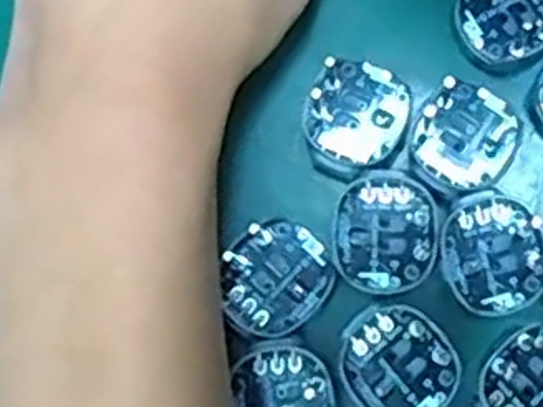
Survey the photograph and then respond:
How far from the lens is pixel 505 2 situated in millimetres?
227

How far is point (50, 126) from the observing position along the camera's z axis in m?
0.196

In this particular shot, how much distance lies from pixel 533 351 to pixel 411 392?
30mm

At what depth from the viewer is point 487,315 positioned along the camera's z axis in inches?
8.64

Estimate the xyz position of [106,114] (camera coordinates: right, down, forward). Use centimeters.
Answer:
(-3.2, -1.8, 19.2)

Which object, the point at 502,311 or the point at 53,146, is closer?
the point at 53,146

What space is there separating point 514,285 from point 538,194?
2.2 centimetres

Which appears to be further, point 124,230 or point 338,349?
point 338,349

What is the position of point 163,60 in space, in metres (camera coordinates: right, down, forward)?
(-0.022, -0.029, 0.195)

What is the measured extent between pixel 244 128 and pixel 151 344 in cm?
6.5

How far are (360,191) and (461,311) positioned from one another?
37mm

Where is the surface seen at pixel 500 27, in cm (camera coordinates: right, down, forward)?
(5.6, -4.3, 22.7)

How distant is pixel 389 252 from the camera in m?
0.224

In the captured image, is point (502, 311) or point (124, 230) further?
point (502, 311)

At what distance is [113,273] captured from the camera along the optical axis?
0.614 ft

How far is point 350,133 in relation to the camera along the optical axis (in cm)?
22.7

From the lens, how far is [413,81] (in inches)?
8.98

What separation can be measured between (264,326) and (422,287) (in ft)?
0.124

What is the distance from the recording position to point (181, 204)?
0.194m

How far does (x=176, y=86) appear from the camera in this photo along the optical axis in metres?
0.196
